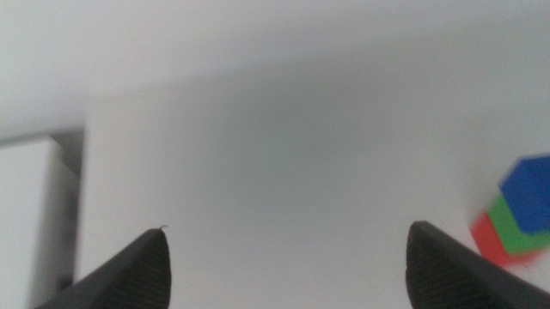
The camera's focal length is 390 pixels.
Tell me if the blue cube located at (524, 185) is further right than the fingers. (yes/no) Yes
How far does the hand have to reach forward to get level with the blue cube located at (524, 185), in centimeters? About 21.4 centimeters
